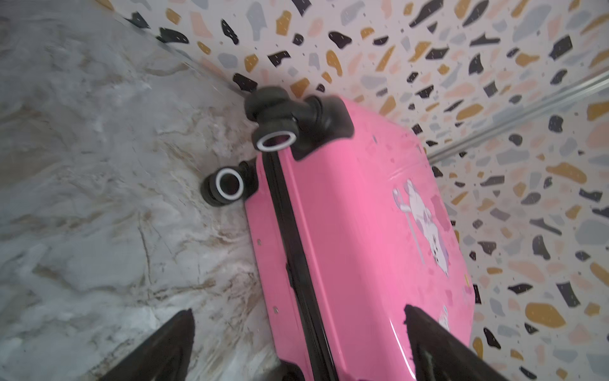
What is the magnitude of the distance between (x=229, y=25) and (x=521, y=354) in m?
0.987

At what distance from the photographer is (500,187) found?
25.66 inches

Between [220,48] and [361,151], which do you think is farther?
[220,48]

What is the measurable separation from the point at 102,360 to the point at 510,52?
0.848m

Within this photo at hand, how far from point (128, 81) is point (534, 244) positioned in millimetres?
968

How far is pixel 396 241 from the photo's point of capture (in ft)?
0.832

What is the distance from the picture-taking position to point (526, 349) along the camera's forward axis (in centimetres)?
54.7

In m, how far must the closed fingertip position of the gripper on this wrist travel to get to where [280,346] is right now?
0.276

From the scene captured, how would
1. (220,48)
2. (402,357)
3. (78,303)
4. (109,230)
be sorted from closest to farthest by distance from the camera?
(402,357), (78,303), (109,230), (220,48)

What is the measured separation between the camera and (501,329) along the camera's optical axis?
585mm

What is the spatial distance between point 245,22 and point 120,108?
0.825 ft

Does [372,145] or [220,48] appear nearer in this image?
[372,145]

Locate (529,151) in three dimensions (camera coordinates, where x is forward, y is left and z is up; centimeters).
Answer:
(61.6, -66.1, 12.7)

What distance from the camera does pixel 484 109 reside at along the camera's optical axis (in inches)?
24.55

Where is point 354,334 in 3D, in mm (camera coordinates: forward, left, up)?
(218, -55, -131)

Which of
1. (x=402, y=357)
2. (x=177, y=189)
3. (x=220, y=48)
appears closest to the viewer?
(x=402, y=357)

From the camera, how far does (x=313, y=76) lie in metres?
0.490

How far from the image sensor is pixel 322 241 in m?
0.244

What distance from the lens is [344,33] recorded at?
0.413 metres

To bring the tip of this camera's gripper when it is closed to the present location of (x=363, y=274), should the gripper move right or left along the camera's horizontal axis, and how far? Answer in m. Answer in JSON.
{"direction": "right", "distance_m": 0.062}

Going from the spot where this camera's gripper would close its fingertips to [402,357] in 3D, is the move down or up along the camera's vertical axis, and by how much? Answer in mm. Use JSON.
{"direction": "down", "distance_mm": 87}

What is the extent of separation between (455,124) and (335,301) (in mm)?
710

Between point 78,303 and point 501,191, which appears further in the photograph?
point 501,191

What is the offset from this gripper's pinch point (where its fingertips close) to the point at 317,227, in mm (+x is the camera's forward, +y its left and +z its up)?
(153, -18, 18)

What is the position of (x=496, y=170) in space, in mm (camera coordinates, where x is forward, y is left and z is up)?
(665, -613, 80)

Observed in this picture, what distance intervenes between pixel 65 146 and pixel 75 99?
6.5 centimetres

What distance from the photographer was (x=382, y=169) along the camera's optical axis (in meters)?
0.292
